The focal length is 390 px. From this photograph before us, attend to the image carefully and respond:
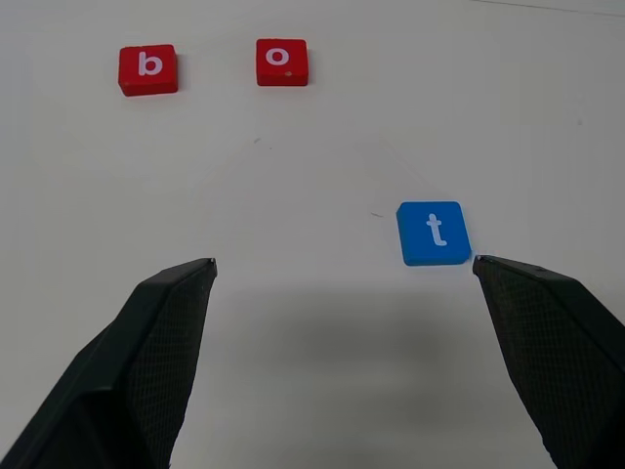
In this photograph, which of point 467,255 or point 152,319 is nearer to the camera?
point 152,319

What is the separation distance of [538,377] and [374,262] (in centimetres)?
11.3

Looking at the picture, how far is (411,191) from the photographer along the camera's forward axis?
8.18 inches

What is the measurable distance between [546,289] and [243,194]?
15.1cm

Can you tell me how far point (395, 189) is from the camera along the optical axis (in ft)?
0.682

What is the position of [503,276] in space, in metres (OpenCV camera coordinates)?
(0.046, 0.010, 0.090)

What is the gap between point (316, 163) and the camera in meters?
0.211

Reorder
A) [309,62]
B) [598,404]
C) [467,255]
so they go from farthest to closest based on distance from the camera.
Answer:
[309,62], [467,255], [598,404]

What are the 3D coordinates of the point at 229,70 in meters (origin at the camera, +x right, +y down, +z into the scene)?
(-0.048, -0.100, 0.235)

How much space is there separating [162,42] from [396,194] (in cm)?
17.4

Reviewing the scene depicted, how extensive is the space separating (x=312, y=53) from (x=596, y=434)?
241mm

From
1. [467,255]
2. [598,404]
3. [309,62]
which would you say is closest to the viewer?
[598,404]

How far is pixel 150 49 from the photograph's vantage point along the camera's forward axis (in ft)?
0.733

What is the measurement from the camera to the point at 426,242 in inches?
7.27

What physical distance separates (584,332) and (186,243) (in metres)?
0.157

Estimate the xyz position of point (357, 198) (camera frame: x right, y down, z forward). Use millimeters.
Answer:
(27, -19, 203)

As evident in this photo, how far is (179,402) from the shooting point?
0.076 meters

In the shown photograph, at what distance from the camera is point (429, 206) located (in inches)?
7.59

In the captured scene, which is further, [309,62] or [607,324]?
[309,62]

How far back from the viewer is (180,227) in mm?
187

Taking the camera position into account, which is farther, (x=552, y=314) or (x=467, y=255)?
(x=467, y=255)

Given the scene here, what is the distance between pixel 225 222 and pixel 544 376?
0.149 metres

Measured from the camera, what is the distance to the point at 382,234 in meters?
0.195
